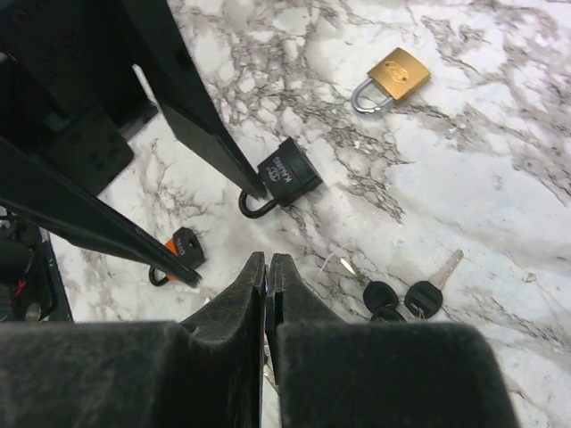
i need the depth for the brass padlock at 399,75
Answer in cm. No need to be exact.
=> From where the picture was taken, the brass padlock at 399,75 is about 33 centimeters away.
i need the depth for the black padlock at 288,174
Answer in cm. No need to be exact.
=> From where the picture was taken, the black padlock at 288,174 is about 34 centimeters away.
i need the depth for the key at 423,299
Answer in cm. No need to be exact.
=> From where the picture was taken, the key at 423,299 is about 28 centimeters away.
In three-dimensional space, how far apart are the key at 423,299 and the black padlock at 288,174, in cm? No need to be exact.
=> The 3D distance between the key at 423,299 and the black padlock at 288,174 comes to 16 centimeters.
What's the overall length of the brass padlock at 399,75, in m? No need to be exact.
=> In real life, the brass padlock at 399,75 is about 0.07 meters long.
